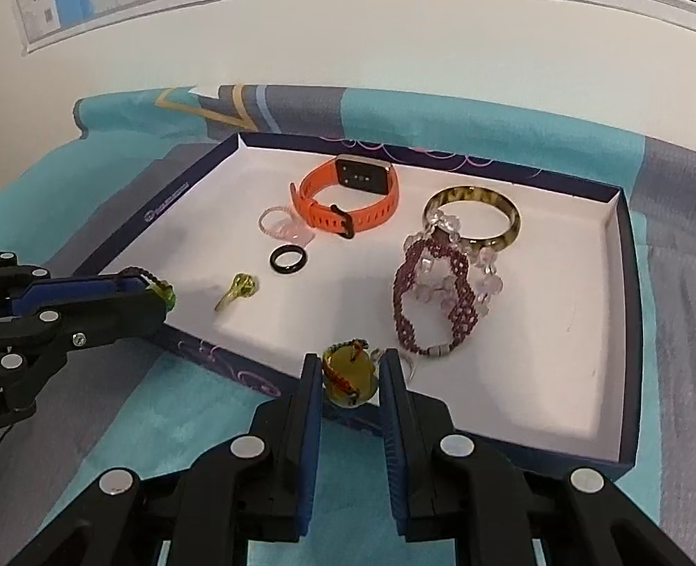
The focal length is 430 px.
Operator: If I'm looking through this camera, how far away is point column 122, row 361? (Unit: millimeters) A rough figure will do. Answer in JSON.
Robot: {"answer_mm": 212}
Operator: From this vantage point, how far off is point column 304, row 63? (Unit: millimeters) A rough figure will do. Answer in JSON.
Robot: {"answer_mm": 353}
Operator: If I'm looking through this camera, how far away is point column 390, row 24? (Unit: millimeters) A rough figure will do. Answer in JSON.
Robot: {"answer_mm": 299}
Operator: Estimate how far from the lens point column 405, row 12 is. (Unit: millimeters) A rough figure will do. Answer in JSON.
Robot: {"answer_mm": 288}
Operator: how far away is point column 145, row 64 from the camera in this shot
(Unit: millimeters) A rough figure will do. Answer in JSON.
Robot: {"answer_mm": 427}
